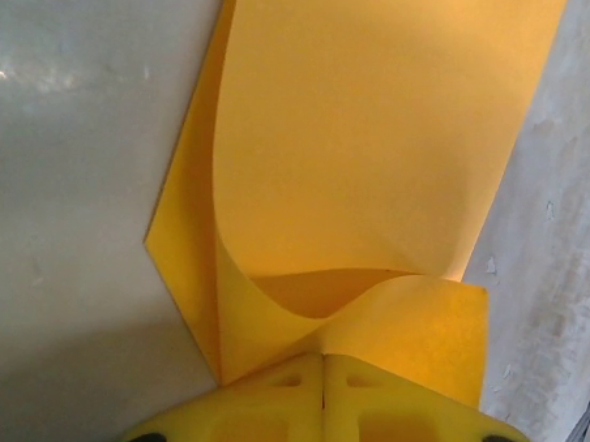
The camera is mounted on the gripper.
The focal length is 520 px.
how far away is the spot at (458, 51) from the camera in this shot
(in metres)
0.100 m
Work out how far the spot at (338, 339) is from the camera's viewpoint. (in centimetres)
9.7 cm
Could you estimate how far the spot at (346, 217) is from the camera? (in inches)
3.5 in
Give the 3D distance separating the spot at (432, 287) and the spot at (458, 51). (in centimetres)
5.2 cm
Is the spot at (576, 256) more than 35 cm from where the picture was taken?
No
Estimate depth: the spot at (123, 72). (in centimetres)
5.2 cm
